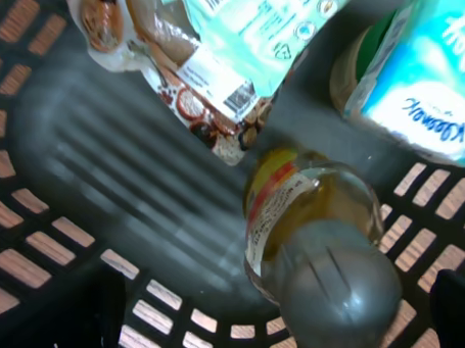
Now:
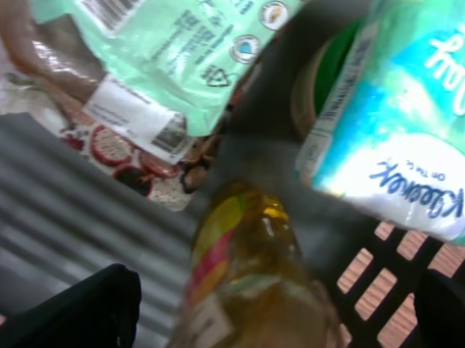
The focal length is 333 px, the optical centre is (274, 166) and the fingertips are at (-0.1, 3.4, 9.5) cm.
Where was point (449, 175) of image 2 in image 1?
[455, 112]
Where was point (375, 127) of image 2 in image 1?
[406, 75]
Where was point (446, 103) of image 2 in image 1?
[455, 63]
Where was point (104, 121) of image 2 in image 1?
[191, 82]
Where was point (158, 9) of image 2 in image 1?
out of view
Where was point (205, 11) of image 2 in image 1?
[278, 1]
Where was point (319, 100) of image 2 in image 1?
[361, 68]
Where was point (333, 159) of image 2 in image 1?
[377, 95]
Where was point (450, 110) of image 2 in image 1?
[458, 68]
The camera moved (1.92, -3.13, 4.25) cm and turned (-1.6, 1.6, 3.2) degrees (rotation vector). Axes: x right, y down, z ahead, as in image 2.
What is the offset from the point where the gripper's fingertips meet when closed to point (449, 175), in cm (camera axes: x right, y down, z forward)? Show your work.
In image 1: (455, 112)
Lens distortion: small
Without the rotation = (455, 112) rotated by (1.6, -1.6, -3.2) degrees = (441, 94)
Parallax in y = 94 - 175 = -81 px
Pixels from centre = 94 - 166 = -72 px
Depth = (focal length * move down - pixels from centre * move ahead) / parallax = (333 * (-3.13) - (-72) * 4.25) / (-81) = (-1042.29 - (-306)) / (-81) = -736.29 / (-81) = 9.1 cm
Right of the camera = (x - centre x) * depth / focal length = (449 - 274) * 9.1 / 333 = 4.8 cm
Down from the camera = (y - centre y) * depth / focal length = (175 - 166) * 9.1 / 333 = 0.2 cm
Offset = (right, down, depth) - fingertips = (4.8, 0.2, 9.1) - (-0.1, 3.4, 9.5) = (4.9, -3.2, -0.4) cm
Would the fingertips close on that exact spot? no
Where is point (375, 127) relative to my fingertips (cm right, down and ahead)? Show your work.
In image 1: (406, 75)
Lens distortion: small
Without the rotation = (406, 75) rotated by (1.6, -1.6, -3.2) degrees = (391, 59)
Parallax in y = 59 - 127 = -68 px
Pixels from centre = 59 - 166 = -107 px
Depth = (focal length * move down - pixels from centre * move ahead) / parallax = (333 * (-3.13) - (-107) * 4.25) / (-68) = (-1042.29 - (-454.75)) / (-68) = -587.54 / (-68) = 8.6 cm
Right of the camera = (x - centre x) * depth / focal length = (375 - 274) * 8.6 / 333 = 2.6 cm
Down from the camera = (y - centre y) * depth / focal length = (127 - 166) * 8.6 / 333 = -1.0 cm
Offset = (right, down, depth) - fingertips = (2.6, -1.0, 8.6) - (-0.1, 3.4, 9.5) = (2.7, -4.4, -0.9) cm
Would the fingertips close on that exact spot? no
